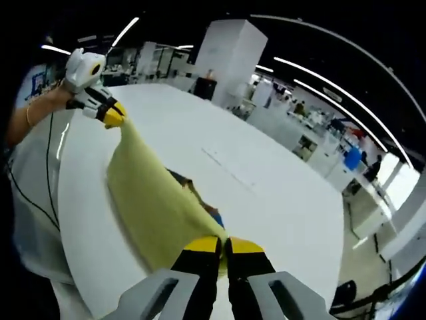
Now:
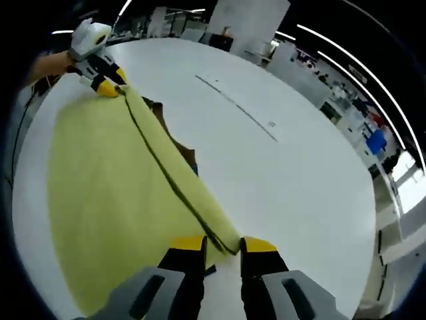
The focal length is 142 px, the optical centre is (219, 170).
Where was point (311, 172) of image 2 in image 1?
[277, 207]
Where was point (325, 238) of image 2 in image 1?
[288, 241]
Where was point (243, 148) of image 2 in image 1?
[238, 201]
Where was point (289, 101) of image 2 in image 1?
[265, 155]
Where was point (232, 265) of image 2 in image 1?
hidden
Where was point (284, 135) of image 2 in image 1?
[260, 188]
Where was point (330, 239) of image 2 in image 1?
[293, 242]
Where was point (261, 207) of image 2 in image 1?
[250, 228]
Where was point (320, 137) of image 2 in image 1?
[288, 181]
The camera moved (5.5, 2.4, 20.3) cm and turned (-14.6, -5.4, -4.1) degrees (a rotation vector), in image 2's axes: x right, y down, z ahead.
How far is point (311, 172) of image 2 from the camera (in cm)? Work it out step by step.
Match in image 1: (277, 207)
Lens distortion: too large to triangulate
Estimated depth ≈ 23.0 cm
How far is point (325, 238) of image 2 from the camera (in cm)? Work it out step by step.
Match in image 1: (288, 241)
Lens distortion: too large to triangulate
Estimated depth ≈ 15.8 cm
